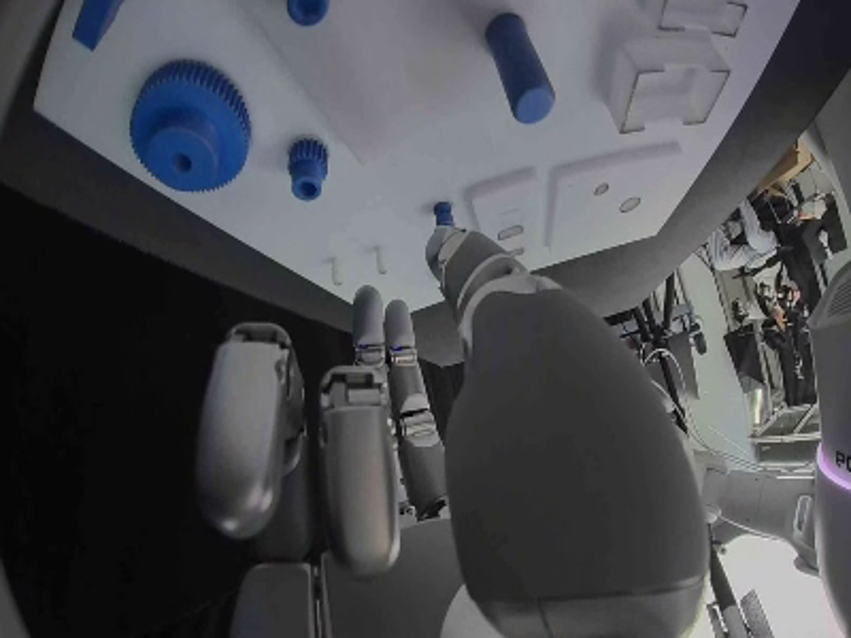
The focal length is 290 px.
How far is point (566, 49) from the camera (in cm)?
10.5
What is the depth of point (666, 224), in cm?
30.6
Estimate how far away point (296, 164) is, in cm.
11.7
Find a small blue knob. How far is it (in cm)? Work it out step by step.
Position in the image: (305, 162)
Endpoints: (307, 139), (307, 198)
Apparent size = 198 - 139 = 59 px
True size ≈ 2.5 cm
Depth = focal length · true size / apparent size = 290 · 2.5 / 59 = 12.3 cm
